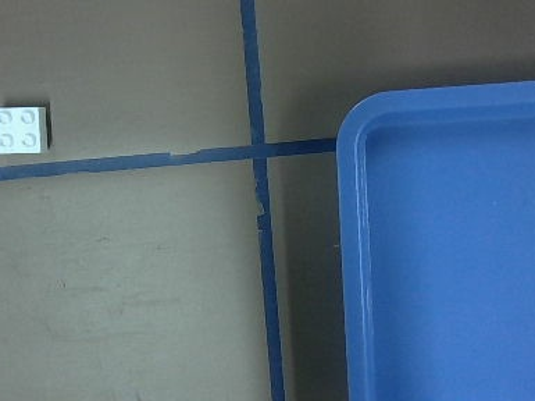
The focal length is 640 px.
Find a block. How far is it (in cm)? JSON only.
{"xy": [21, 127], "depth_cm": 44.8}
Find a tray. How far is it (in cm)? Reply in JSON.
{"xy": [499, 202], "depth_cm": 46.2}
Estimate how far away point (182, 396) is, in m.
0.489
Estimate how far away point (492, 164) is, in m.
0.459
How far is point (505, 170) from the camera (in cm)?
45.9
